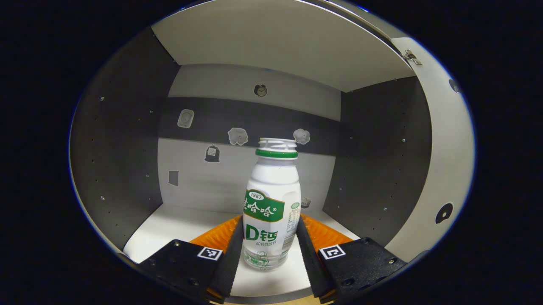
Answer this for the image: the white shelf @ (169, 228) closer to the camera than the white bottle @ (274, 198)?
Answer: no
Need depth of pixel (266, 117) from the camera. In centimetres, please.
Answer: 31.6 cm
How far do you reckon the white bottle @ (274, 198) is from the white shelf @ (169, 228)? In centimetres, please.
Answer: 28.6 cm
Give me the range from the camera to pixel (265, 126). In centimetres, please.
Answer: 31.9 cm
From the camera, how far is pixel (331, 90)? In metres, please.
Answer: 0.338 m
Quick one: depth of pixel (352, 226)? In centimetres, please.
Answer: 25.1 cm
